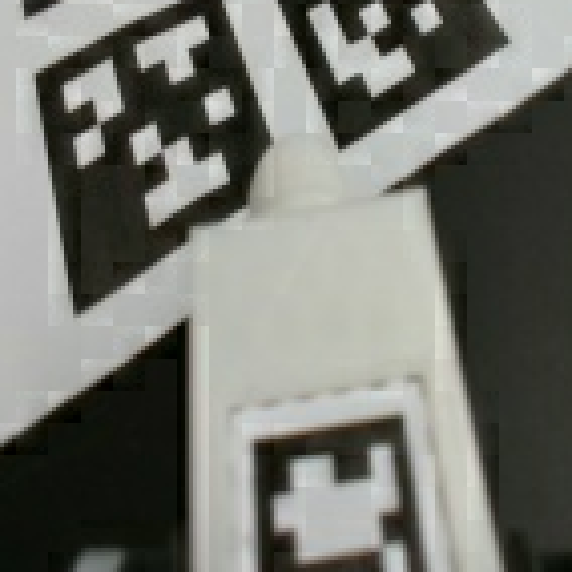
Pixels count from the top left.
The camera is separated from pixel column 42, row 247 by 5 in.
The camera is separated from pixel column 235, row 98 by 6 in.
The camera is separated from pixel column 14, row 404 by 5 in.
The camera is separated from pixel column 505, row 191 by 5 in.
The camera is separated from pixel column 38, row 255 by 5 in.
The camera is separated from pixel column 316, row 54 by 6 in.
